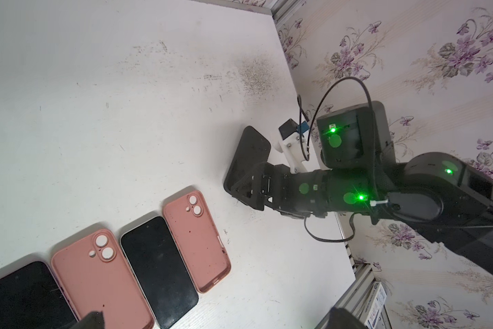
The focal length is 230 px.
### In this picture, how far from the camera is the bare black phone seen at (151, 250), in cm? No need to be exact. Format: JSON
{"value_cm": 34}

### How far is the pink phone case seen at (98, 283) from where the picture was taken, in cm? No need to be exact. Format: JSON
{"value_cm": 30}

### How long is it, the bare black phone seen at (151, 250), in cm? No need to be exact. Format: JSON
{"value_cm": 14}

